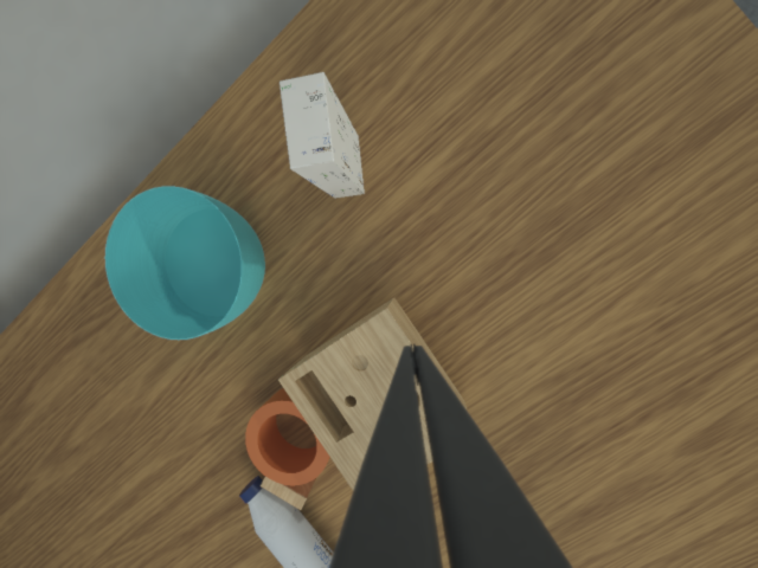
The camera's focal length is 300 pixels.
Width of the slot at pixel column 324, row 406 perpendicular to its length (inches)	0.9 inches
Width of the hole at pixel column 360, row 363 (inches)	0.7 inches
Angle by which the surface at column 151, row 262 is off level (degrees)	74 degrees
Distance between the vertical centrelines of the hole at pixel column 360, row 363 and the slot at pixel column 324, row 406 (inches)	2.5 inches
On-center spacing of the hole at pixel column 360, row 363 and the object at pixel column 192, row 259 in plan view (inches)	9.4 inches
